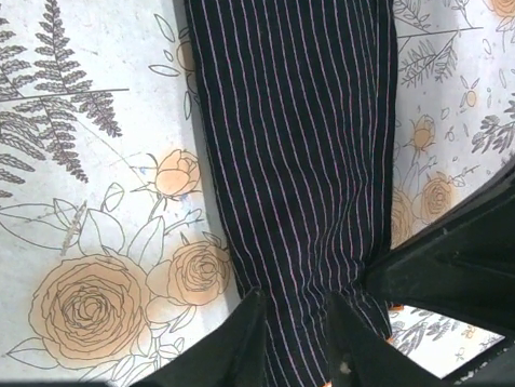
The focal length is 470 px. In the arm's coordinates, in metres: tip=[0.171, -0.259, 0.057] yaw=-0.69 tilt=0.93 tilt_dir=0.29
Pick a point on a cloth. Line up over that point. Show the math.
Cloth: pixel (290, 34)
Spot straight below the gripper: (230, 273)
Error right in the image ≈ 0.023 m
Error up in the image ≈ 0.093 m
Image right, in the arm's axes = (cos(yaw), sin(yaw)) = (cos(-0.69), sin(-0.69)) = (0.771, -0.637)
Image up, in the arm's axes = (-sin(yaw), cos(yaw)) = (0.637, 0.771)
Move = error right · image right + error up · image up = 0.023 · (0.771, -0.637) + 0.093 · (0.637, 0.771) = (0.077, 0.057) m
Goal = tip + move = (0.171, -0.259) + (0.077, 0.057) = (0.248, -0.202) m
Distance to move = √(0.077² + 0.057²) = 0.096 m
Lined up to begin with (within 0.02 m)? 0.096 ≥ 0.02, so no
